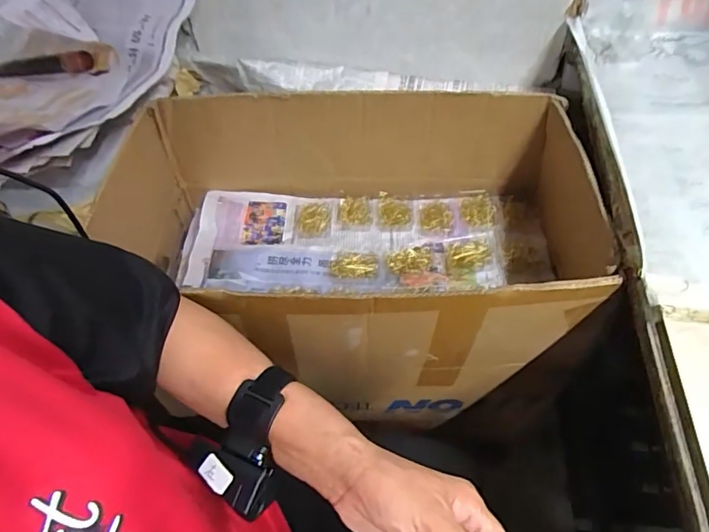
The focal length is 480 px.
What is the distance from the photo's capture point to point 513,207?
0.800 meters

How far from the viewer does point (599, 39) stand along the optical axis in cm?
70.4

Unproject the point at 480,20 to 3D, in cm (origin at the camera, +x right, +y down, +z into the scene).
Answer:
(19.3, -37.6, 74.2)

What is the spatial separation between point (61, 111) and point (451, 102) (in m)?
0.513

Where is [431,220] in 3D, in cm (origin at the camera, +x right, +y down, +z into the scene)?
(12.3, -7.3, 77.6)

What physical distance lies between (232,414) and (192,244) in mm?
466

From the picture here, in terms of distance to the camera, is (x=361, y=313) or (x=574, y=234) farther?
(x=574, y=234)

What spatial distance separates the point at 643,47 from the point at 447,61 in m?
0.280

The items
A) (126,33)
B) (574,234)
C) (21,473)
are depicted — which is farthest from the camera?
(574,234)

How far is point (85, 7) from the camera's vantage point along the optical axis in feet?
2.386

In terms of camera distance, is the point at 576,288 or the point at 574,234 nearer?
the point at 576,288

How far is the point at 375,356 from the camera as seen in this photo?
56.0 centimetres

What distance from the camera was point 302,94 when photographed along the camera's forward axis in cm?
67.6

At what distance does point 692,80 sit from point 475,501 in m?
0.612

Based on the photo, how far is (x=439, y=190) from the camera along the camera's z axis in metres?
0.812

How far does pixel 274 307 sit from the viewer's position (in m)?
0.484

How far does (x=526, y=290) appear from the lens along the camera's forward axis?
1.541 ft

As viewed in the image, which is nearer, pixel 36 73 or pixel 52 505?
pixel 52 505

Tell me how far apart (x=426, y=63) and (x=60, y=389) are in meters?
0.735

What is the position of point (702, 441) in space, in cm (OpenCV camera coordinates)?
(26.0, 13.1, 36.2)

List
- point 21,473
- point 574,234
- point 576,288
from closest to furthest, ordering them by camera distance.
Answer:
point 21,473
point 576,288
point 574,234

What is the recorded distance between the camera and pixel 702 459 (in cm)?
35.4

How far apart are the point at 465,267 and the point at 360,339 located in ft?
0.821
